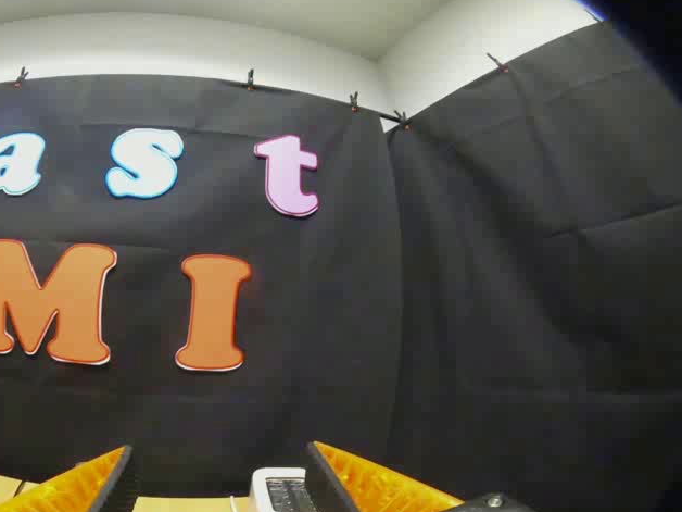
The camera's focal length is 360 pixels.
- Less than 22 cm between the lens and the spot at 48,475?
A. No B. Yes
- A.
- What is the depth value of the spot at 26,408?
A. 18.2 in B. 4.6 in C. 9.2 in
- A.
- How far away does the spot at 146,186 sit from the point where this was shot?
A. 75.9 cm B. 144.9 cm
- A.
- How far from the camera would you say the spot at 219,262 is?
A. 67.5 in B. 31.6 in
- B.
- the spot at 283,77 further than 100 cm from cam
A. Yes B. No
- A.
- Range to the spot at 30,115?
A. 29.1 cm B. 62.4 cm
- B.
